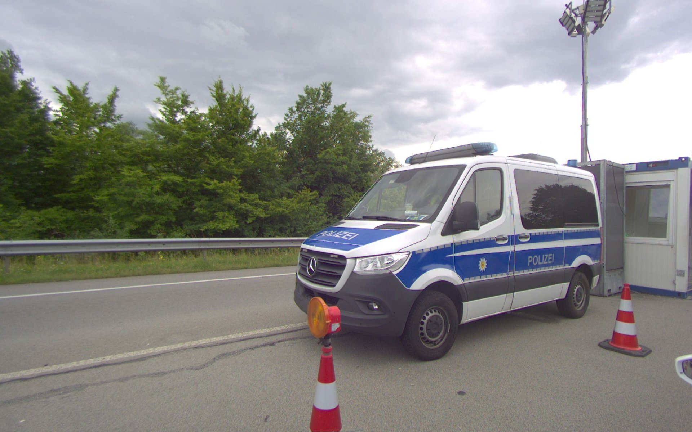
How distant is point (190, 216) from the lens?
1641cm

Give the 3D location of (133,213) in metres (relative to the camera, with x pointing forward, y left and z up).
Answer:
(15.21, 9.20, 0.21)

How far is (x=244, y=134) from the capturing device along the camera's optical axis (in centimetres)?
1709

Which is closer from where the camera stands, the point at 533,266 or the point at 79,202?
the point at 533,266

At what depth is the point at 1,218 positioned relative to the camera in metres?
12.3

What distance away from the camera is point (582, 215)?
5.64 meters

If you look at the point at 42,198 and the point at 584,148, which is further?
the point at 42,198

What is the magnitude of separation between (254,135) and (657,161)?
15.4 meters

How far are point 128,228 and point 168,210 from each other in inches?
120

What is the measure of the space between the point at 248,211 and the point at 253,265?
5360mm

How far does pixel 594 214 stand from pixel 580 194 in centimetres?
46

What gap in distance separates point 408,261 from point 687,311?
6236 mm

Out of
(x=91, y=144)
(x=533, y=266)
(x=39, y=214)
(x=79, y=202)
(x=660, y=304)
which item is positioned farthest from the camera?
(x=79, y=202)

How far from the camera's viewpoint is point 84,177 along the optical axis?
1354 centimetres

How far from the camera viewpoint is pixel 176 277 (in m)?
7.89

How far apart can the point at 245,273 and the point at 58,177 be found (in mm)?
11628

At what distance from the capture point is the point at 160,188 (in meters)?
16.0

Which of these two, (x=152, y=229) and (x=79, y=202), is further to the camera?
(x=79, y=202)

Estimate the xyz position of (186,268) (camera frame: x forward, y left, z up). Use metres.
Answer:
(8.94, 4.10, -1.19)

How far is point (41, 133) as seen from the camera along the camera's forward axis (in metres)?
13.6

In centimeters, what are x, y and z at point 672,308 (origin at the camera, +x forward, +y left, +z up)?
(606, -553, -148)

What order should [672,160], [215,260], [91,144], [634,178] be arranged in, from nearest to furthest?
[672,160] → [634,178] → [215,260] → [91,144]

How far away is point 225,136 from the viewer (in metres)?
15.8
